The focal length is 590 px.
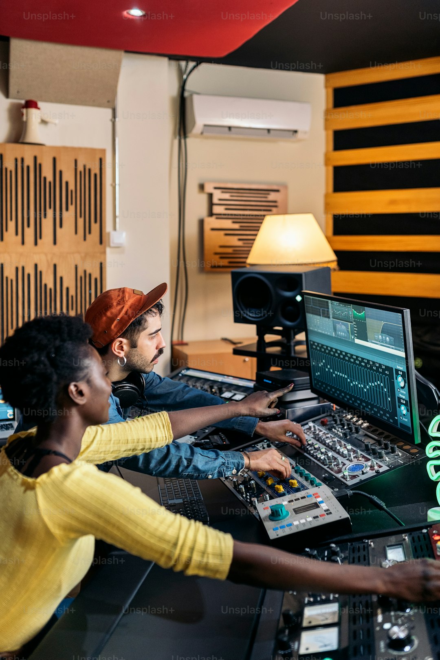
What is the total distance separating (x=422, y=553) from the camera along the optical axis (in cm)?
115

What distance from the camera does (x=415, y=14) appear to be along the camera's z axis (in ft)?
10.8

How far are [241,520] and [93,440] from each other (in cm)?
44

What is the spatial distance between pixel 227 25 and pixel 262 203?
1570 mm

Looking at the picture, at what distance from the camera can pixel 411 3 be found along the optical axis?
3156 mm

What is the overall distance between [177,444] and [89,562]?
19.1 inches

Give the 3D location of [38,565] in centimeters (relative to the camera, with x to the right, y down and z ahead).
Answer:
(-32, 41, 104)

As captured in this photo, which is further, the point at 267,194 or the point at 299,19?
the point at 267,194

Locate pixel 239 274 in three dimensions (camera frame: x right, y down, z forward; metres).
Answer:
(0.09, -0.25, 2.72)

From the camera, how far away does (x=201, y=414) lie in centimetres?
182

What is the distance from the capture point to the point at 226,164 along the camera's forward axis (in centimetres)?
439

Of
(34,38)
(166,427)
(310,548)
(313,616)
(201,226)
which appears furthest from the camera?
(201,226)

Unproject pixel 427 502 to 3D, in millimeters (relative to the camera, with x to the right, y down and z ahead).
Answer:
(521, 435, 1495)

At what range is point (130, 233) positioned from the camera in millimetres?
3820

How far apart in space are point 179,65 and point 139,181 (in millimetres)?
998

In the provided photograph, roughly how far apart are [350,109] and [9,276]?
2753 mm

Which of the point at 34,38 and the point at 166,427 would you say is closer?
the point at 166,427

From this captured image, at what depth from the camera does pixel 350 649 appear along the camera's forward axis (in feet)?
3.04

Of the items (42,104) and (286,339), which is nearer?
(286,339)

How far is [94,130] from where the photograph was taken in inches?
146

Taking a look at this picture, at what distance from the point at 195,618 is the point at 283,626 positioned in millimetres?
190

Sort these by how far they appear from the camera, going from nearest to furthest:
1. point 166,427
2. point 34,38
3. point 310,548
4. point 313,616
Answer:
point 313,616, point 310,548, point 166,427, point 34,38

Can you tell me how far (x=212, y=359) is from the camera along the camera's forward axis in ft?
13.0
